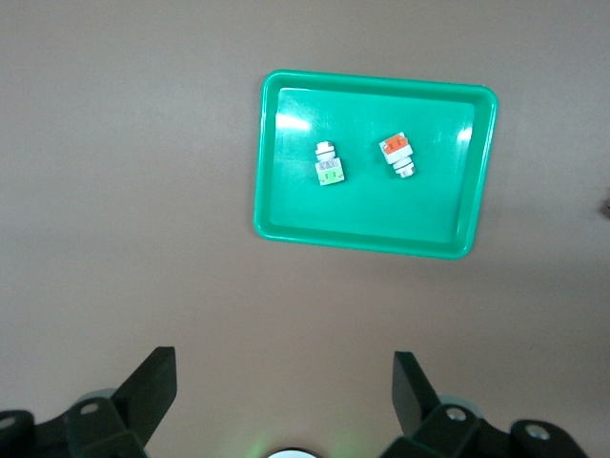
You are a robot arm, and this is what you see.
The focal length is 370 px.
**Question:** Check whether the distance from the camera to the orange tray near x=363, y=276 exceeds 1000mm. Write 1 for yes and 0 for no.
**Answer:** This image doesn't seem to have an orange tray in it.

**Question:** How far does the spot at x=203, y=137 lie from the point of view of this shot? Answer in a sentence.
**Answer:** That's 581mm.

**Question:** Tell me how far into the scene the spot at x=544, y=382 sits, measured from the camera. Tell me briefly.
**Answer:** About 620mm.

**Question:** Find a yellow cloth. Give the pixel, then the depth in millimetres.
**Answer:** The camera can't see the yellow cloth from here.

